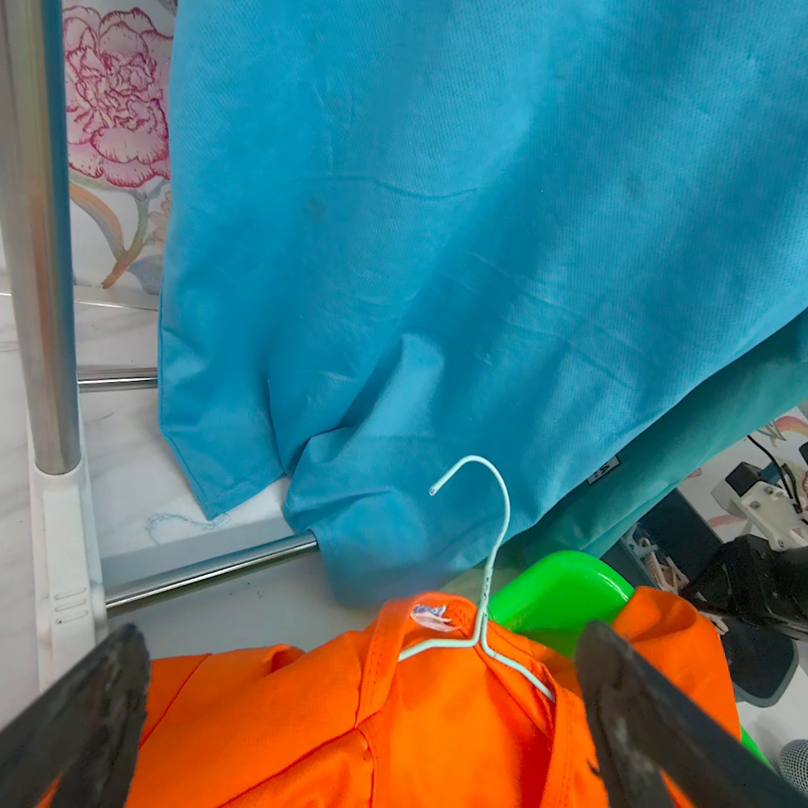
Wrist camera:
### Should you shift left or right to be lined up with the orange t-shirt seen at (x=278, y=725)?
left

### Report the distance the orange t-shirt lies ahead of the fingertips along the gripper's heading.
4.0 centimetres

### How much should the hand move up or down, in its own frame, to line up with the orange t-shirt?
9.8 centimetres down

